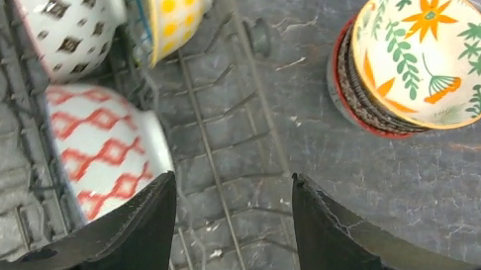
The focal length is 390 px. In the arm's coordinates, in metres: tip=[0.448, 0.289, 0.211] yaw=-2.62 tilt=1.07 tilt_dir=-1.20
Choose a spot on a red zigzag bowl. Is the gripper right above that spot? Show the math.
Red zigzag bowl: at (106, 152)
Going straight down, the gripper lands at: (173, 197)
Error right in the picture ~ -0.050 m
Error up in the picture ~ 0.021 m
Picture right, in the arm's axes = (cos(yaw), sin(yaw)) = (cos(-2.62), sin(-2.62)) = (-0.867, -0.498)
Picture up, in the arm's axes = (-sin(yaw), cos(yaw)) = (0.498, -0.867)
Move = error right * picture right + error up * picture up = -0.050 * (-0.867, -0.498) + 0.021 * (0.498, -0.867) = (0.054, 0.007) m
New position = tip + move = (0.448, 0.289) + (0.054, 0.007) = (0.502, 0.296) m
Length of the move = sqrt(0.054**2 + 0.007**2) = 0.054 m
Lined up (within 0.02 m)? 0.054 >= 0.02, so no
